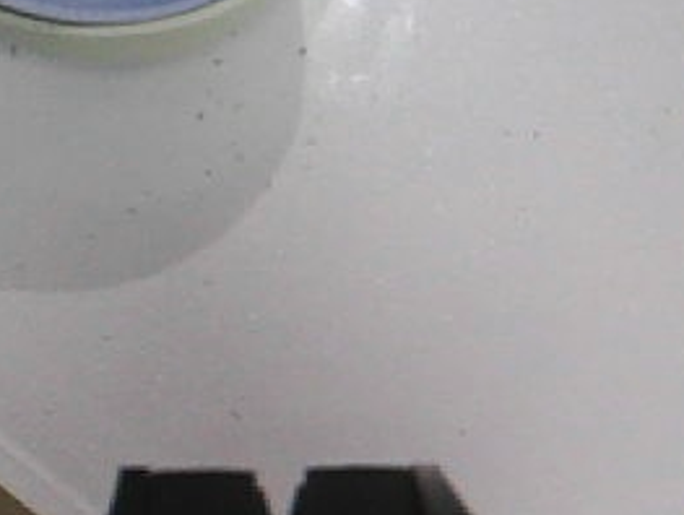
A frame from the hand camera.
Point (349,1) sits three hundred seventy-four millimetres from the camera.
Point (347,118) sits three hundred sixty-three millimetres from the camera.
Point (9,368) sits three hundred twenty-nine millimetres from the camera.
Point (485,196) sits three hundred sixty millimetres from the camera.
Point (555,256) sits three hundred fifty-eight millimetres from the camera.
